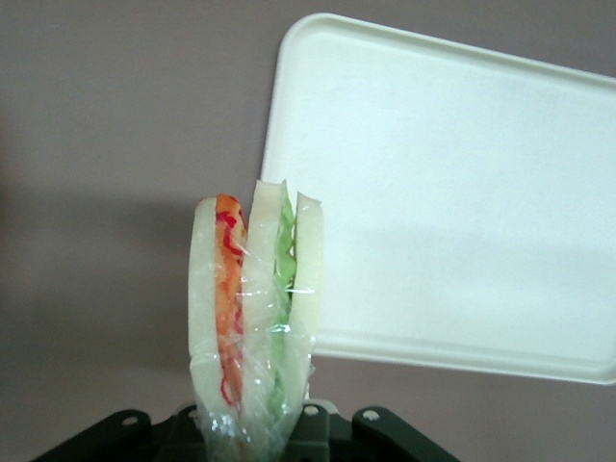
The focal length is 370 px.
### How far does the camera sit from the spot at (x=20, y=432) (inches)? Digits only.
12.1

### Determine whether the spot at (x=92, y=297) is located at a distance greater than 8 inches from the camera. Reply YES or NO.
YES

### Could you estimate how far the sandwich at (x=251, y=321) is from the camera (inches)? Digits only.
4.2

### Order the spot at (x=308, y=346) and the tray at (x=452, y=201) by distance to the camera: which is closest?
spot at (x=308, y=346)

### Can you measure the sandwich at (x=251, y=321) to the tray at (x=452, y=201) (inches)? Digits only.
10.1

